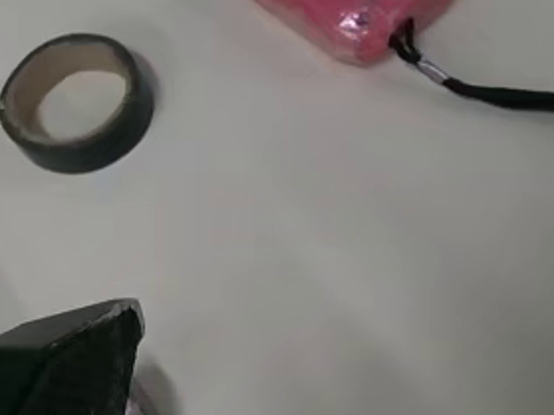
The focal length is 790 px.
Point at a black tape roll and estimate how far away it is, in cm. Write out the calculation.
Position in the image: (72, 54)
Edges: (16, 144), (137, 63)
Span in pixels = √((137 - 16)² + (144 - 63)²) = 146 px
True span ≈ 4.1 cm
Distance = focal length · true span / span in pixels = 790 · 4.1 / 146 = 22.2 cm
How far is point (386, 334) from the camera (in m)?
0.191
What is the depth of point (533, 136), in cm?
21.0
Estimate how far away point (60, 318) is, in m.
0.094
